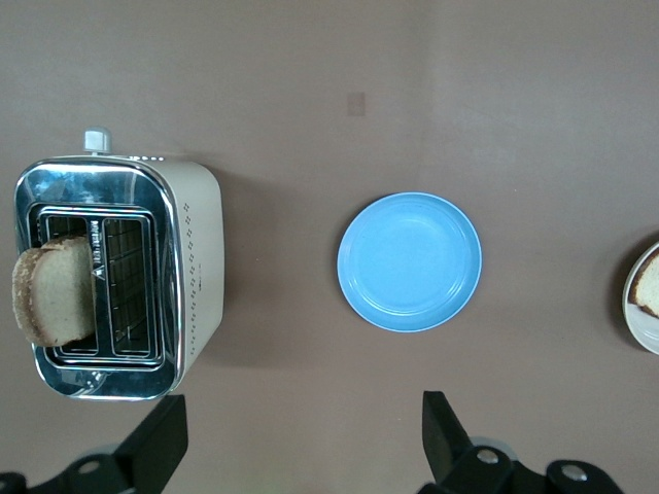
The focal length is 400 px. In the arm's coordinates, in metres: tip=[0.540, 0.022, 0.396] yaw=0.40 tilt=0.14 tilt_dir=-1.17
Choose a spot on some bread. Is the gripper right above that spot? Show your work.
Bread: at (51, 280)
Going straight down, the gripper lands at: (325, 230)
Error right in the image ≈ -0.243 m
Error up in the image ≈ -0.004 m
Image right, in the arm's axes = (cos(yaw), sin(yaw)) = (cos(0.40), sin(0.40)) = (0.921, 0.389)
Image up, in the arm's axes = (-sin(yaw), cos(yaw)) = (-0.389, 0.921)
Move = error right * image right + error up * image up = -0.243 * (0.921, 0.389) + (-0.004) * (-0.389, 0.921) = (-0.222, -0.098) m
Goal = tip + move = (0.540, 0.022) + (-0.222, -0.098) = (0.318, -0.076) m
Distance to move = sqrt((-0.222)^2 + (-0.098)^2) = 0.243 m
Lined up (within 0.02 m)? 0.243 >= 0.02, so no
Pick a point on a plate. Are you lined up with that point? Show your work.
Plate: at (410, 256)
Going straight down, the gripper lands at: (325, 230)
Error right in the image ≈ 0.119 m
Error up in the image ≈ -0.039 m
Image right, in the arm's axes = (cos(yaw), sin(yaw)) = (cos(0.40), sin(0.40)) = (0.921, 0.389)
Image up, in the arm's axes = (-sin(yaw), cos(yaw)) = (-0.389, 0.921)
Move = error right * image right + error up * image up = 0.119 * (0.921, 0.389) + (-0.039) * (-0.389, 0.921) = (0.125, 0.010) m
Goal = tip + move = (0.540, 0.022) + (0.125, 0.010) = (0.665, 0.032) m
Distance to move = sqrt(0.125^2 + 0.010^2) = 0.125 m
Lined up (within 0.02 m)? 0.125 >= 0.02, so no
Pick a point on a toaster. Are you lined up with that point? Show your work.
Toaster: at (147, 213)
Going straight down, the gripper lands at: (325, 230)
Error right in the image ≈ -0.160 m
Error up in the image ≈ 0.051 m
Image right, in the arm's axes = (cos(yaw), sin(yaw)) = (cos(0.40), sin(0.40)) = (0.921, 0.389)
Image up, in the arm's axes = (-sin(yaw), cos(yaw)) = (-0.389, 0.921)
Move = error right * image right + error up * image up = -0.160 * (0.921, 0.389) + 0.051 * (-0.389, 0.921) = (-0.167, -0.015) m
Goal = tip + move = (0.540, 0.022) + (-0.167, -0.015) = (0.373, 0.007) m
Distance to move = sqrt((-0.167)^2 + (-0.015)^2) = 0.168 m
Lined up (within 0.02 m)? 0.168 >= 0.02, so no
